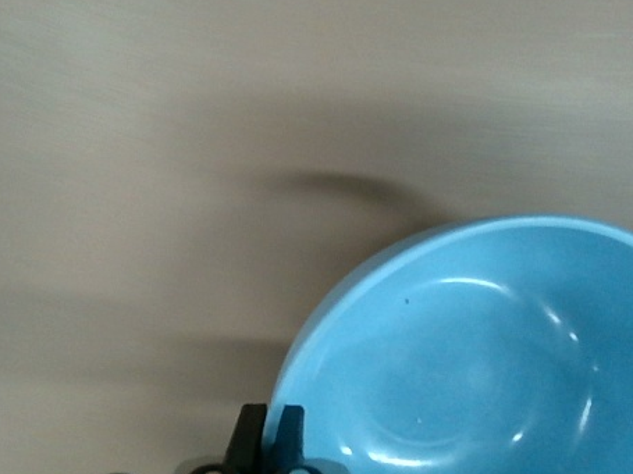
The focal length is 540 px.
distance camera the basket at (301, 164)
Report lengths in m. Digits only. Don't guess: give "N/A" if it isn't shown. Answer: N/A
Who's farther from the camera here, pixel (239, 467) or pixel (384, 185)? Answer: pixel (384, 185)
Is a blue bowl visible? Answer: yes
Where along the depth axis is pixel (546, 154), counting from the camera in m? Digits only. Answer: 0.196
